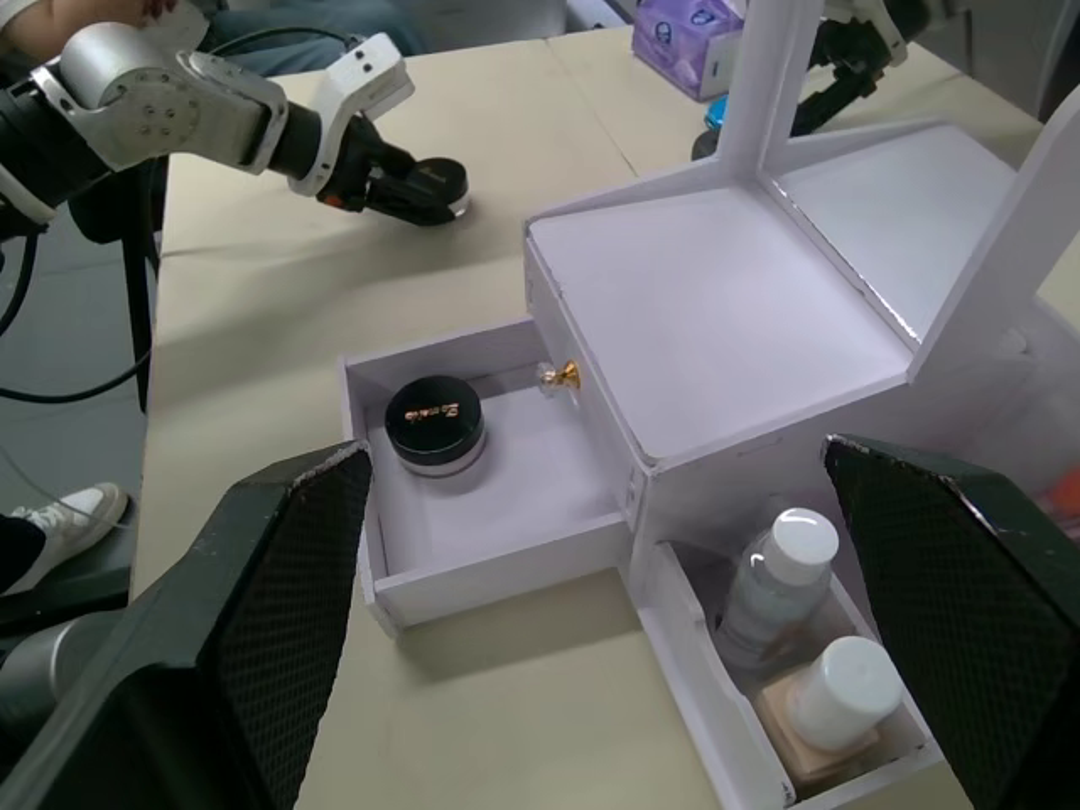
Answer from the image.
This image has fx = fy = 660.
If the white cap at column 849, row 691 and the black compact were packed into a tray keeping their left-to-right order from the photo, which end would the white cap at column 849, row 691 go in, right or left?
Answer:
right
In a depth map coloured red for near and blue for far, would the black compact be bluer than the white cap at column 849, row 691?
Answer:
yes
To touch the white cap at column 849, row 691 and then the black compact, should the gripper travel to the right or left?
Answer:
left
